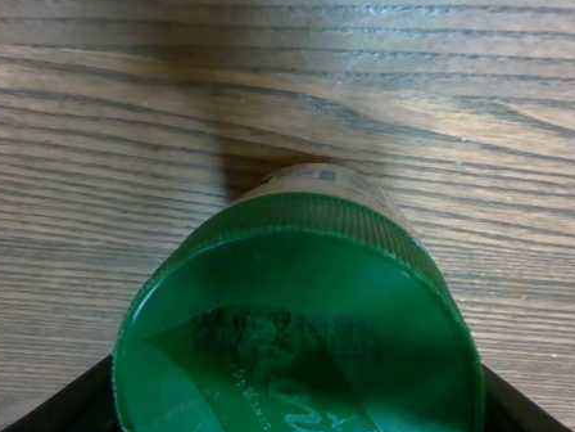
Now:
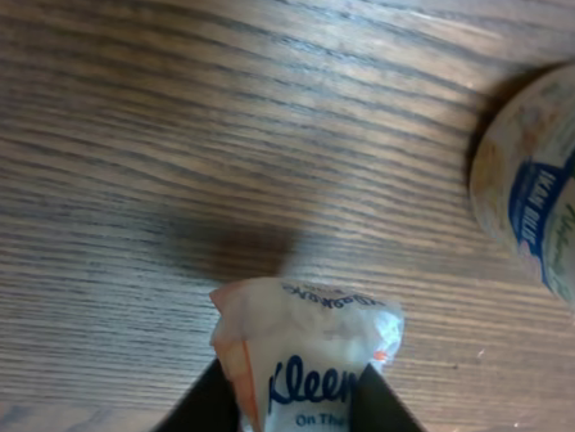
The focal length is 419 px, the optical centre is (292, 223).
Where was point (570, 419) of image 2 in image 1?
hidden
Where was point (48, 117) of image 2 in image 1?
out of view
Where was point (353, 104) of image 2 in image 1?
[46, 132]
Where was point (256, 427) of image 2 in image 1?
out of view
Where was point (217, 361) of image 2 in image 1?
on the gripper
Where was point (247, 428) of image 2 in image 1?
out of view
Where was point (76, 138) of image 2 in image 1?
out of view
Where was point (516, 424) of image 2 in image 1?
hidden
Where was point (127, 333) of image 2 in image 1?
out of view
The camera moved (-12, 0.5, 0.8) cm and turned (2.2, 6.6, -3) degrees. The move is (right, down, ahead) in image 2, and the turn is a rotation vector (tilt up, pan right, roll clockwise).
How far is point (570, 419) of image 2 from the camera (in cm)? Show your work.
Same point in image 1: hidden, so can't triangulate
Depth ≈ 21.4 cm
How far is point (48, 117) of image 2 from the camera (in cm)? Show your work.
Same point in image 1: out of view, so can't triangulate
Depth ≈ 11.8 cm
